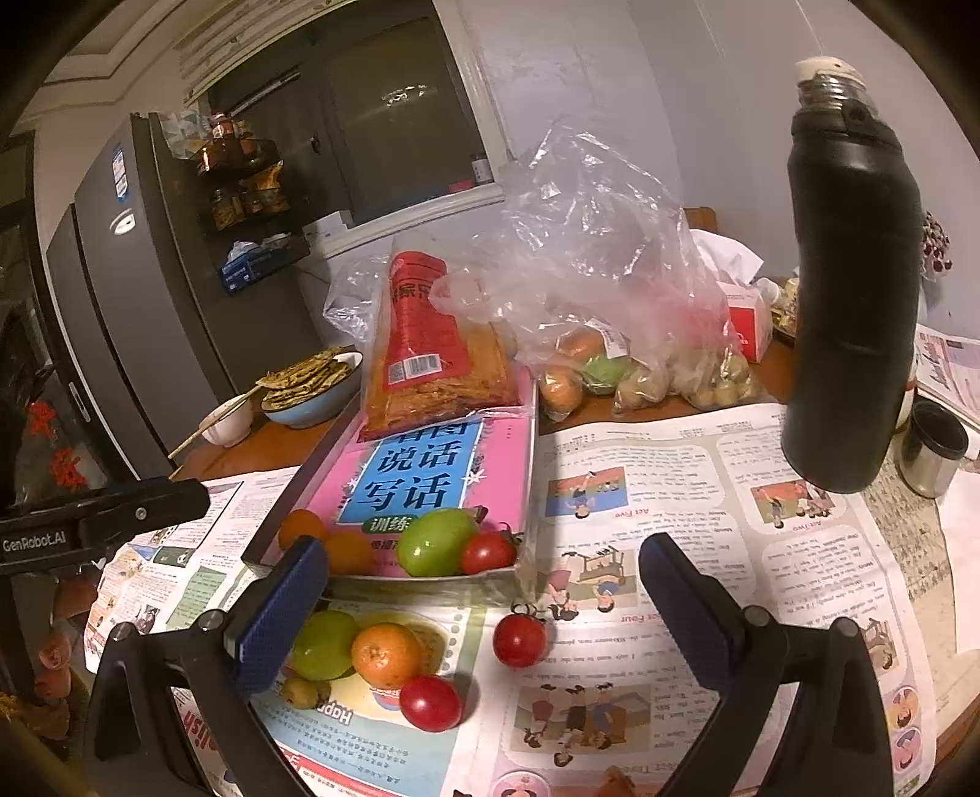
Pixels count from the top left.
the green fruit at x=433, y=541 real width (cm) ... 4
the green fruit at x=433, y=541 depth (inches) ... 8
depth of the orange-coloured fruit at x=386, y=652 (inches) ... 7
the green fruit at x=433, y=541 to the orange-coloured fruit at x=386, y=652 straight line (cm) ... 7
